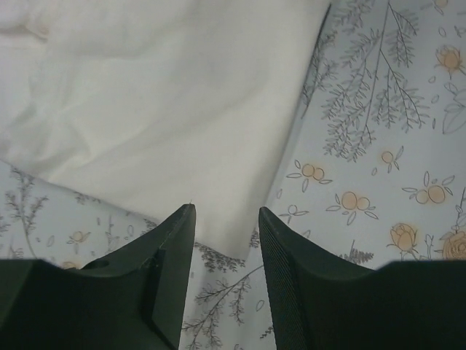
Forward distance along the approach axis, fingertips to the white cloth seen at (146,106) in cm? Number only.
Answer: 10.4
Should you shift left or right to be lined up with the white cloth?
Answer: left
